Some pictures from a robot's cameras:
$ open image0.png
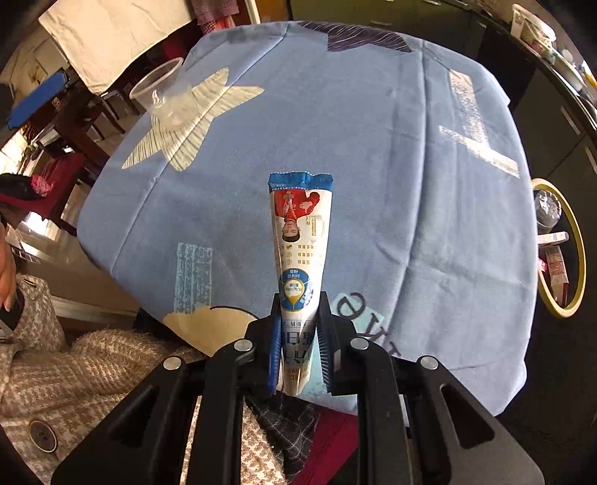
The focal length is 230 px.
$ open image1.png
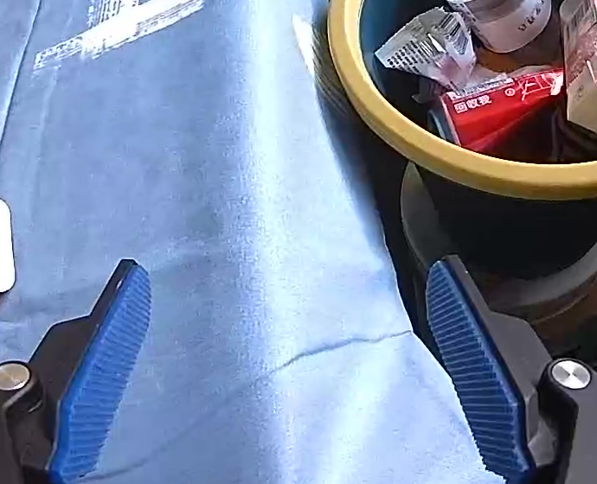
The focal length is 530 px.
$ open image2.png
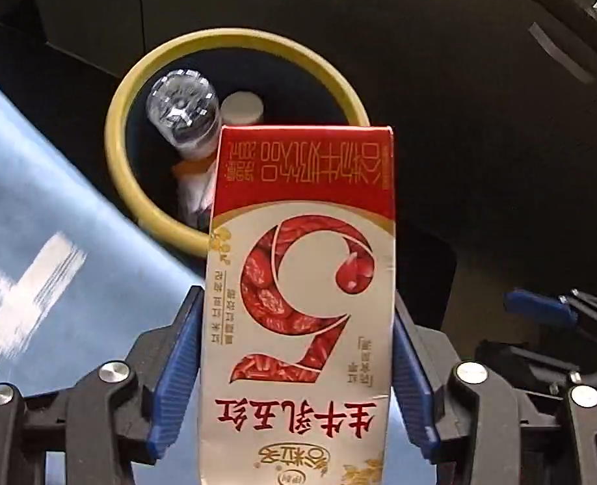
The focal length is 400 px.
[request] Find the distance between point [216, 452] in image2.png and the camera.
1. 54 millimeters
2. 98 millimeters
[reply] 2.
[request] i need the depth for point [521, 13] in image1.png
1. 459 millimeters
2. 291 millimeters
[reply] 2.
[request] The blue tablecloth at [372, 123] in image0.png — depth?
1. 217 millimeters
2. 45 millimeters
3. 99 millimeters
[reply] 1.
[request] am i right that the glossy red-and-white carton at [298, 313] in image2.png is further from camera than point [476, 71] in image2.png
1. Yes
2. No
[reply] 2.
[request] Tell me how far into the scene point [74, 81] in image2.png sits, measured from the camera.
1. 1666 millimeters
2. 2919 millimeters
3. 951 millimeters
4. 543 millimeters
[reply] 3.
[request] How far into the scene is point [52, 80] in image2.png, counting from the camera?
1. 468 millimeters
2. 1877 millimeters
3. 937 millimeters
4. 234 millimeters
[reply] 3.
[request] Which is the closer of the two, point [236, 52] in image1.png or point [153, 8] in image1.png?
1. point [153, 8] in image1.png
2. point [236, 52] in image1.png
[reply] 2.
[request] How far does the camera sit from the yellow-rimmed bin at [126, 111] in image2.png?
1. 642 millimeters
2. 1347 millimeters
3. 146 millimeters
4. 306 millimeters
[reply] 4.
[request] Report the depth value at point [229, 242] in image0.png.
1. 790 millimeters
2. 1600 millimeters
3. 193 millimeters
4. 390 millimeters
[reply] 3.
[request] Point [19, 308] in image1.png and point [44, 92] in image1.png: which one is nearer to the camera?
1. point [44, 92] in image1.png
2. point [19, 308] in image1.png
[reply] 2.
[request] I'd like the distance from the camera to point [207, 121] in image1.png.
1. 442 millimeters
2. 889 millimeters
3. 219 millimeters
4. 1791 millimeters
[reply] 3.
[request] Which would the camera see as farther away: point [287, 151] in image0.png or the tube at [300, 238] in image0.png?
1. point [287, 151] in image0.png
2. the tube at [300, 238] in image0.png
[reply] 1.
